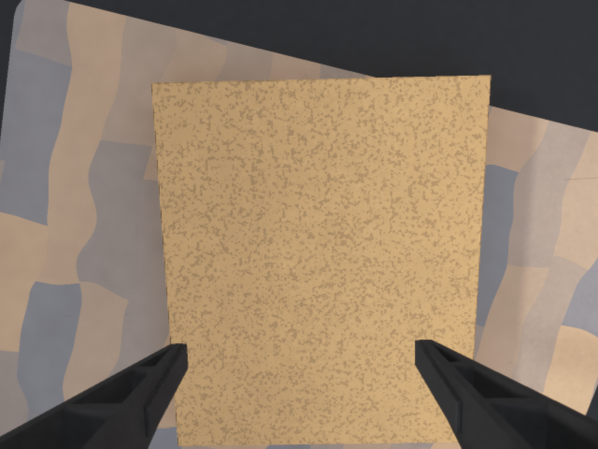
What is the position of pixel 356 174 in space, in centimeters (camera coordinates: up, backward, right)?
(2.5, -21.5, 2.9)

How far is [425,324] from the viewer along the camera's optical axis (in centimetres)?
23.0

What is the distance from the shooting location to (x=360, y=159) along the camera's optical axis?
21.4cm

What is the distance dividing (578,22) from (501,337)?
17.7cm

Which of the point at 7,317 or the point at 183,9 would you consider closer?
the point at 183,9

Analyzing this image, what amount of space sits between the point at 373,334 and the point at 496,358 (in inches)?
3.41

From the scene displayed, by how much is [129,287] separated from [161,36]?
14.1 cm

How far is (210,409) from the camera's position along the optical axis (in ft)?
0.778

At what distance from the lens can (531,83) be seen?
0.231 metres

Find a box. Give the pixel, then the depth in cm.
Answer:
[319, 252], 22.2 cm

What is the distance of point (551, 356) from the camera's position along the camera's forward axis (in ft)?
0.850

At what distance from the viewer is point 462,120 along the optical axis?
21.1cm

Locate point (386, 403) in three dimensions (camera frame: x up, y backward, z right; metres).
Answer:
(-0.100, -0.238, 0.049)

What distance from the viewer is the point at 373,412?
23.9 cm

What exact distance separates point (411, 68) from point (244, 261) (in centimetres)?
13.6

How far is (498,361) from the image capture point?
259 mm

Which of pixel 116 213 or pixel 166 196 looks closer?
pixel 166 196
